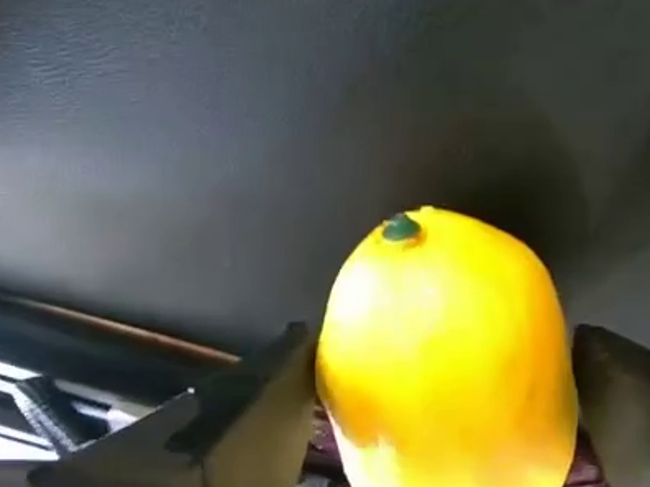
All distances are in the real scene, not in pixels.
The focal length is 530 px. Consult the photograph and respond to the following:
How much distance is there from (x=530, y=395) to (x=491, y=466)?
1.4 cm

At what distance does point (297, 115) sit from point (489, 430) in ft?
0.23

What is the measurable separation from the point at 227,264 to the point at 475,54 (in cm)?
8.7

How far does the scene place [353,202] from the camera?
0.12 metres

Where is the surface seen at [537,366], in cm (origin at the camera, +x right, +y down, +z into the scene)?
(3.6, 2.1, 8.5)

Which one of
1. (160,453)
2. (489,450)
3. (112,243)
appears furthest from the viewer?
(112,243)

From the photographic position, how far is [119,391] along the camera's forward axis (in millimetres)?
172

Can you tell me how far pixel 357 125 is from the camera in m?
0.11

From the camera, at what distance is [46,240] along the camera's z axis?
161mm

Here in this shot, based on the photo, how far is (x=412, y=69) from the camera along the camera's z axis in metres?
0.10

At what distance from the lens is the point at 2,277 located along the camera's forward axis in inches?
7.13

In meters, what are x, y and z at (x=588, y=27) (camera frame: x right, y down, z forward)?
(0.043, -0.035, 0.082)

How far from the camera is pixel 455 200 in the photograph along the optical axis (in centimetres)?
11.2

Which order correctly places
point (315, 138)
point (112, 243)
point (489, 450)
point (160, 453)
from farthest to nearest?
point (112, 243) → point (315, 138) → point (489, 450) → point (160, 453)

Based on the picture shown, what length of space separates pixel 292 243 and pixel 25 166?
0.07 metres

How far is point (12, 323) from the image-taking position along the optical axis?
181 millimetres

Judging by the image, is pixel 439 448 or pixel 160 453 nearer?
pixel 160 453

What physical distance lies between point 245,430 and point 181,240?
3.27 inches

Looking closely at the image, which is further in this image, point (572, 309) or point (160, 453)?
point (572, 309)

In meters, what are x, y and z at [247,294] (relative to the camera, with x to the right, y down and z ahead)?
(-0.021, 0.014, 0.155)

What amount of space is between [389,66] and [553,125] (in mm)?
32

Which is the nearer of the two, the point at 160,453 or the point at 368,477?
the point at 160,453

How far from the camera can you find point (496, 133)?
0.325 feet
